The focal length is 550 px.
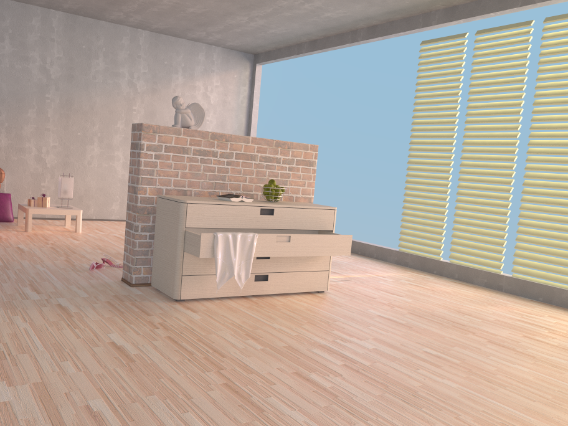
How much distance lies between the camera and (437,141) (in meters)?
5.25

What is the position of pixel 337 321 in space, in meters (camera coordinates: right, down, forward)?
(0.31, 0.63, 3.17)

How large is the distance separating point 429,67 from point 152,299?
3.58 metres

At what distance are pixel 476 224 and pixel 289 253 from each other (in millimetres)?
2189

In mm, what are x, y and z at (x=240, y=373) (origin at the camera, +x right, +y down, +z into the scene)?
(-179, 652, 2234)

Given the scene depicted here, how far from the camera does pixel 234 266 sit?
318cm

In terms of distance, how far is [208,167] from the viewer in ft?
12.4

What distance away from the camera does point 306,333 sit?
2.88 m

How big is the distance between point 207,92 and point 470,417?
6410 mm

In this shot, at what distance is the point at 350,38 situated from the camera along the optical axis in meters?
6.27

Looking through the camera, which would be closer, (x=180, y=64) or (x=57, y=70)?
(x=57, y=70)

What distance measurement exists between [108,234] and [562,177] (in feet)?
14.3

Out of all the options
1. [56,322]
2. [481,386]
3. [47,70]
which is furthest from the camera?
[47,70]

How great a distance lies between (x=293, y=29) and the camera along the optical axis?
6424 mm

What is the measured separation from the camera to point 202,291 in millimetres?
3351

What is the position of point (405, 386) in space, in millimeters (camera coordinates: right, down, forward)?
(496, 711, 2257)

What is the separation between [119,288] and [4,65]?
407 cm

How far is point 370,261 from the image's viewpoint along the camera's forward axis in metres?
5.64

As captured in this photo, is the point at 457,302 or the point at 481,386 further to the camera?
the point at 457,302

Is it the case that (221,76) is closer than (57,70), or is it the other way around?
(57,70)

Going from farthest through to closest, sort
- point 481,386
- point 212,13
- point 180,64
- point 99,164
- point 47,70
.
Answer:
point 180,64 > point 99,164 > point 47,70 > point 212,13 > point 481,386

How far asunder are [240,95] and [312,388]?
633 cm

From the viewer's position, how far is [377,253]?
580cm
